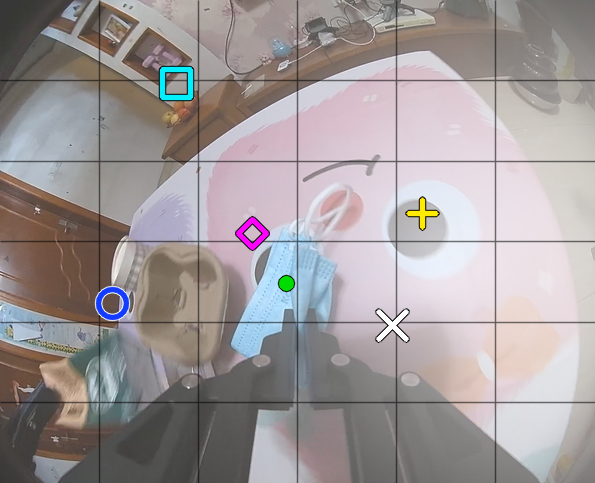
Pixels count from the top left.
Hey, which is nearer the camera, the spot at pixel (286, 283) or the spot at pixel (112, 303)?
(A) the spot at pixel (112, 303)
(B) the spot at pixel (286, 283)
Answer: B
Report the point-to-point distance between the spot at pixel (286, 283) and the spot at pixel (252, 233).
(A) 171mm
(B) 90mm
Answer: B
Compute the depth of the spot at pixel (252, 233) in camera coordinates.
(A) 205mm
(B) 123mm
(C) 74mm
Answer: A
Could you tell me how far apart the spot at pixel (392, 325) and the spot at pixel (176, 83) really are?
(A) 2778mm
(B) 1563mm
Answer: B
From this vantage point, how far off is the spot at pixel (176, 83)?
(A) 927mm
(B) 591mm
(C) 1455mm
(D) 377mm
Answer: A
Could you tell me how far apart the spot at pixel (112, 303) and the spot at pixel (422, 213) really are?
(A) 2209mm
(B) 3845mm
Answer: A
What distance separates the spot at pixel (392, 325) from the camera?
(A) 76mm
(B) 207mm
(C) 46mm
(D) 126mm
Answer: D
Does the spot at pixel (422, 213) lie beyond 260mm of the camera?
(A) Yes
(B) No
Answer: B
